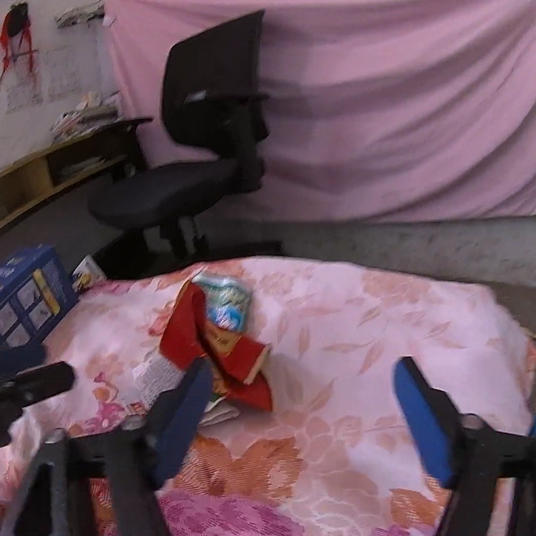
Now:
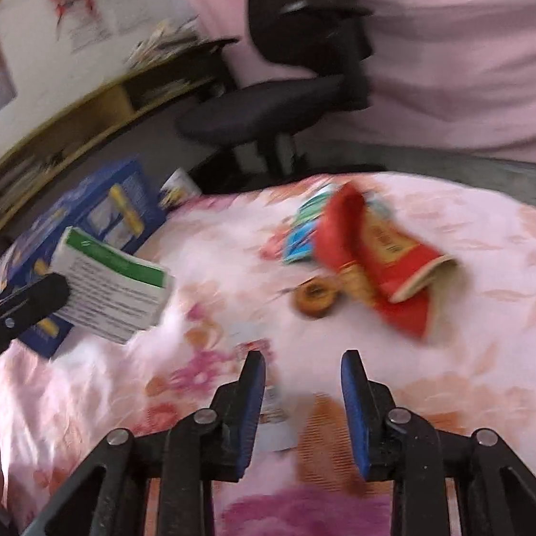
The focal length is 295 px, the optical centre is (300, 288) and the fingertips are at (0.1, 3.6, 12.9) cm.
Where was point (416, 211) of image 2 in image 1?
[272, 289]
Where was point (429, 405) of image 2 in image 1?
[268, 435]
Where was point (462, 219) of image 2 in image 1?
[308, 291]
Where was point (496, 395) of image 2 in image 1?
[328, 423]
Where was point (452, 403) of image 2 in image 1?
[288, 432]
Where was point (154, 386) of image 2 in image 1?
[74, 430]
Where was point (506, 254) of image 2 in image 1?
[344, 315]
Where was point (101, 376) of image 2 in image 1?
[32, 426]
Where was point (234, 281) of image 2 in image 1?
[129, 353]
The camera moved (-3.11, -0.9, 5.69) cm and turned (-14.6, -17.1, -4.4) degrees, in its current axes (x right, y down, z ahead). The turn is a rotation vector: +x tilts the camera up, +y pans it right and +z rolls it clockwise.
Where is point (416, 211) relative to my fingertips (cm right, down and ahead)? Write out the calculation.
Match in image 1: (272, 289)
Lens distortion: too large to triangulate
Estimated depth ≈ 20.6 cm
Right of the camera ≈ 8.8 cm
Down from the camera ≈ -5.8 cm
Offset = (right, down, depth) - fingertips = (8.8, -5.8, 20.6) - (0.1, 3.6, 12.9) = (8.7, -9.4, 7.7) cm
Between the fingers? no
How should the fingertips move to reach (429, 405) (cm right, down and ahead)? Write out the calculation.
Match in image 1: (268, 435)
Lens distortion: too large to triangulate
Estimated depth ≈ 11.4 cm
Right of the camera ≈ 5.7 cm
Down from the camera ≈ 5.2 cm
Offset = (right, down, depth) - fingertips = (5.7, 5.2, 11.4) - (0.1, 3.6, 12.9) = (5.6, 1.6, -1.5) cm
Between the fingers? no
